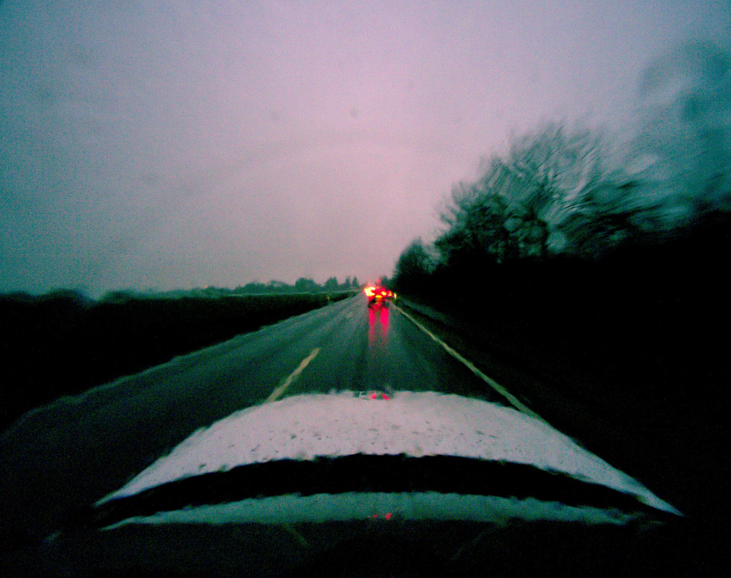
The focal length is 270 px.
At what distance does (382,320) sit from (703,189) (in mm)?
19607

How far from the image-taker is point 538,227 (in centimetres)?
1842

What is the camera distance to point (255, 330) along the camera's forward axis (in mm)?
11491

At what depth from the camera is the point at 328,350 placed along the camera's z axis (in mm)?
6822

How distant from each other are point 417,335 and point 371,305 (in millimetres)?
15858

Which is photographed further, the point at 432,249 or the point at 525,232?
the point at 432,249

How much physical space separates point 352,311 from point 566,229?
40.6 feet

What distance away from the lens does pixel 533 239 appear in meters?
15.2

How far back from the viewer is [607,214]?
11.9 m

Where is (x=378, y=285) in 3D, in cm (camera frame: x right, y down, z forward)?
(67, -16, 2451)

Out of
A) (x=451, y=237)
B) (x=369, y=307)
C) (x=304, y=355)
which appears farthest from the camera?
(x=369, y=307)

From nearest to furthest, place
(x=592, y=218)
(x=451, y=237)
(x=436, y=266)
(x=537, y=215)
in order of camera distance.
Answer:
1. (x=592, y=218)
2. (x=537, y=215)
3. (x=451, y=237)
4. (x=436, y=266)

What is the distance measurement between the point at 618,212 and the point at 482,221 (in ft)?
20.1

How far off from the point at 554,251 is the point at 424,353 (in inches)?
476

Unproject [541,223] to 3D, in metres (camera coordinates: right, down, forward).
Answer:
(11.24, -4.15, 17.98)

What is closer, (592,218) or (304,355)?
(304,355)

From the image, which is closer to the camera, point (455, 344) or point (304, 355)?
point (304, 355)

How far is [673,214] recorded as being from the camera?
9.98 m

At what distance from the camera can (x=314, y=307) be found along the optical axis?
27.0 meters

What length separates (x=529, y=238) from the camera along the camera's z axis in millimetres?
16133

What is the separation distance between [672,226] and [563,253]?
389 cm

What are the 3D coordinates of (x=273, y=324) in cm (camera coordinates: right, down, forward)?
(-480, 179, 1352)

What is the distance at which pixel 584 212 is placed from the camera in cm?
1444
